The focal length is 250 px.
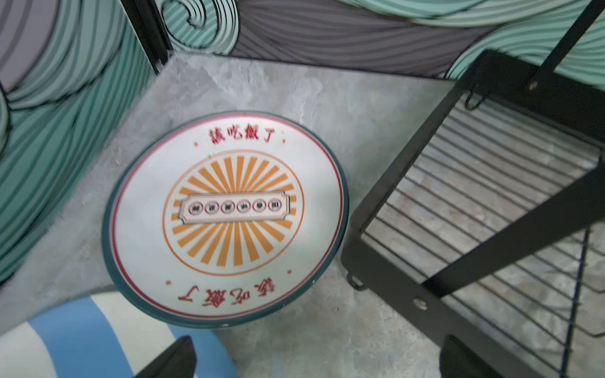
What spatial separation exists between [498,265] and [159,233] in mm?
235

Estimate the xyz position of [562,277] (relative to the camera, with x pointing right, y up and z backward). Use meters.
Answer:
(0.222, -0.071, -0.201)

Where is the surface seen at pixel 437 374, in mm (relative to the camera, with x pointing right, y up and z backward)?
(95, -121, -167)

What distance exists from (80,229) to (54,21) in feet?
0.689

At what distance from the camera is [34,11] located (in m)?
0.267

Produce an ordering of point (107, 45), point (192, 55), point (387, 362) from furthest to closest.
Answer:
point (192, 55) > point (107, 45) > point (387, 362)

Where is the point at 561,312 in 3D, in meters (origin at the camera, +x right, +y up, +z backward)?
(0.206, -0.092, -0.186)

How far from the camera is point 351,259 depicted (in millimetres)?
171

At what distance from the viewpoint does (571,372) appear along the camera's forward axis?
16.5cm

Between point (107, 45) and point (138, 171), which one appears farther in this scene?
point (107, 45)

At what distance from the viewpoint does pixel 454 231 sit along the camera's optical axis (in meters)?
0.227

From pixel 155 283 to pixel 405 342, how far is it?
0.612 feet

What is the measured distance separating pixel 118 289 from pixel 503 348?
0.760 ft

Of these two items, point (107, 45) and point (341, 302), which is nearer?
point (341, 302)

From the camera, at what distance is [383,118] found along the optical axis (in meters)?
0.315

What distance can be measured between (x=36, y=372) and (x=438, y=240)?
0.307 metres

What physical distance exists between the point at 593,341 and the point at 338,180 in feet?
0.743

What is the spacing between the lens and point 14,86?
254 mm

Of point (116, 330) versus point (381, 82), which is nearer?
point (116, 330)

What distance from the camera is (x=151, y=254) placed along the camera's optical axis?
20.8cm

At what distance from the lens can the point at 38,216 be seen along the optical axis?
0.279 m

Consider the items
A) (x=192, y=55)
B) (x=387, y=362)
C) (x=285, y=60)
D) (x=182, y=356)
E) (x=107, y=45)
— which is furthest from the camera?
(x=285, y=60)

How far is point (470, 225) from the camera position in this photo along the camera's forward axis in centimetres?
22.9
